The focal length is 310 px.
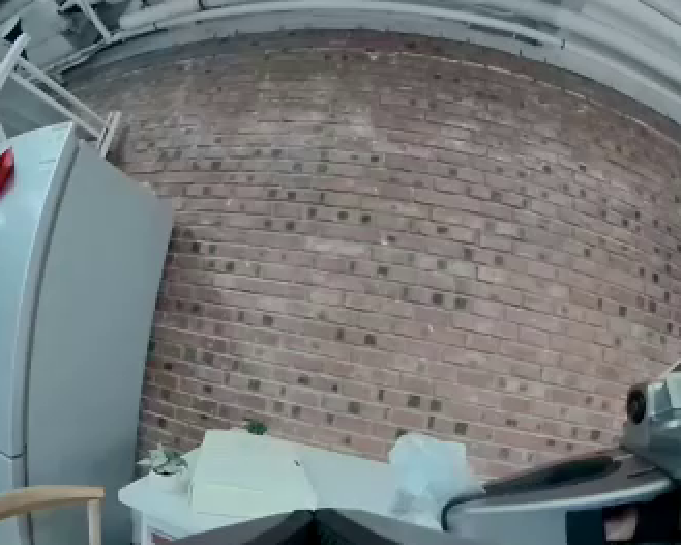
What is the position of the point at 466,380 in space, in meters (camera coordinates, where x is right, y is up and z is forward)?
(0.436, -0.346, 0.983)

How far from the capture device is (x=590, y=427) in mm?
895

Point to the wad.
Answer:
(427, 471)

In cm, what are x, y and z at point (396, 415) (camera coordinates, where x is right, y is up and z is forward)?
(19.8, -47.2, 97.0)

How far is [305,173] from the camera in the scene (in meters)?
1.22

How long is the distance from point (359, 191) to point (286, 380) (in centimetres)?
73.2

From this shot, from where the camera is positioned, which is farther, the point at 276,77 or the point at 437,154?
the point at 276,77

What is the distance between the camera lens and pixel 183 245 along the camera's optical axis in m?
1.19

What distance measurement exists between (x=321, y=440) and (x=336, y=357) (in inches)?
11.74

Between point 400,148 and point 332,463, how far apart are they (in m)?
1.15

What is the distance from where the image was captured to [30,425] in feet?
1.65

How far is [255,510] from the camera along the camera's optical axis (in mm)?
450

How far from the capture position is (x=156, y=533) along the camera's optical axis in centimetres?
43.7

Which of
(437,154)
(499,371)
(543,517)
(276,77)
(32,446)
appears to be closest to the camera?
(543,517)

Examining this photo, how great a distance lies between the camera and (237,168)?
1.25 m

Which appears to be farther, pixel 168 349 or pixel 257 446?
pixel 168 349

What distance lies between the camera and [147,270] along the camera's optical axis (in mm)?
1014

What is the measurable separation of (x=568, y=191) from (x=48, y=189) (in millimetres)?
1656
